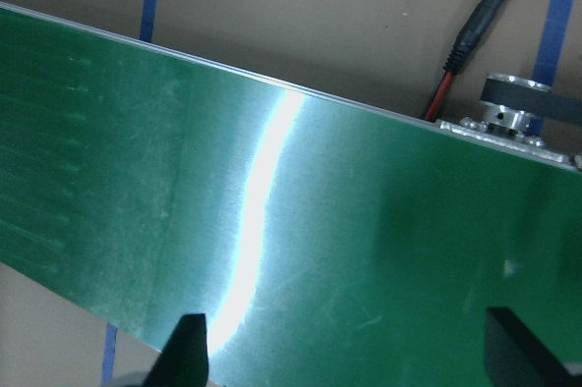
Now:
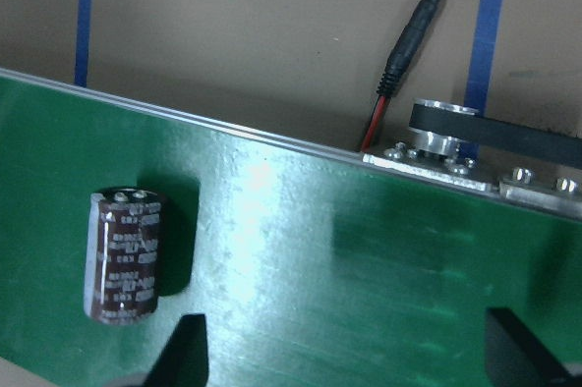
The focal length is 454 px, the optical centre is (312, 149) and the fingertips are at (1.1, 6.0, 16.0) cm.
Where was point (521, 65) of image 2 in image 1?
out of view
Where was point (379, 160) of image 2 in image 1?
[457, 129]
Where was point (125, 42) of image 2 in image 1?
[193, 8]
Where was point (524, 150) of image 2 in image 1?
out of view
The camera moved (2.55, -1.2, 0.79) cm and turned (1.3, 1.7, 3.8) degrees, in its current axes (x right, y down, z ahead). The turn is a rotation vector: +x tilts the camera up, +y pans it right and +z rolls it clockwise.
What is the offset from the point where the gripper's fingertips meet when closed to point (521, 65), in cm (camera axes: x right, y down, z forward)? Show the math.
In image 1: out of view, so can't triangulate
Depth by eye ≈ 21.6 cm
Right of the camera = (x - centre x) * depth / focal length = (521 - 312) * 21.6 / 454 = 9.9 cm
Down from the camera = (y - centre y) * depth / focal length = (65 - 149) * 21.6 / 454 = -4.0 cm
From the fingertips = (right, down, depth) - fingertips = (9.9, -4.0, 21.6) - (1.1, 6.0, 16.0) = (8.8, -10.0, 5.6) cm
Between the fingers? no
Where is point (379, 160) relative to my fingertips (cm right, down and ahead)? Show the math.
In image 1: (457, 129)
Lens distortion: small
Corrected for the turn = (457, 129) rotated by (-1.3, -1.7, -3.8) degrees = (441, 130)
Disparity in x = 441 - 379 = 62 px
Pixels from centre = 441 - 312 = 129 px
Depth = (focal length * move right - pixels from centre * move ahead) / disparity = (454 * 2.55 - 129 * 0.79) / 62 = (1157.7 - 101.91) / 62 = 1055.79 / 62 = 17.0 cm
Right of the camera = (x - centre x) * depth / focal length = (379 - 312) * 17.0 / 454 = 2.5 cm
Down from the camera = (y - centre y) * depth / focal length = (160 - 149) * 17.0 / 454 = 0.4 cm
From the fingertips = (right, down, depth) - fingertips = (2.5, 0.4, 17.0) - (1.1, 6.0, 16.0) = (1.4, -5.6, 1.0) cm
Between the fingers? no
